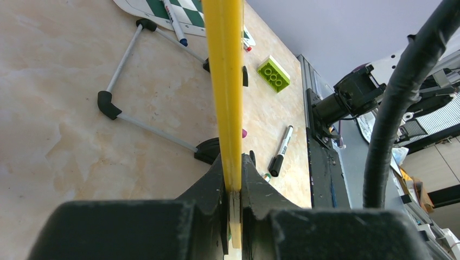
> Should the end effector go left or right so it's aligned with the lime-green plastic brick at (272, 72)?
To center on the lime-green plastic brick at (272, 72), the arm must translate right.
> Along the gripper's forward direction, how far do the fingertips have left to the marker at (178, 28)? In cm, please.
Measured along the approach axis, the fingertips are short of the marker at (178, 28) by 23.4 centimetres.
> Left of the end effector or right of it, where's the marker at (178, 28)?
With the gripper as reference, the marker at (178, 28) sits to the left.
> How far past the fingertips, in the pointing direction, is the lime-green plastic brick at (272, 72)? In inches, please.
In the pointing direction, the distance still to close between the jaws and the lime-green plastic brick at (272, 72) is 12.2 inches.
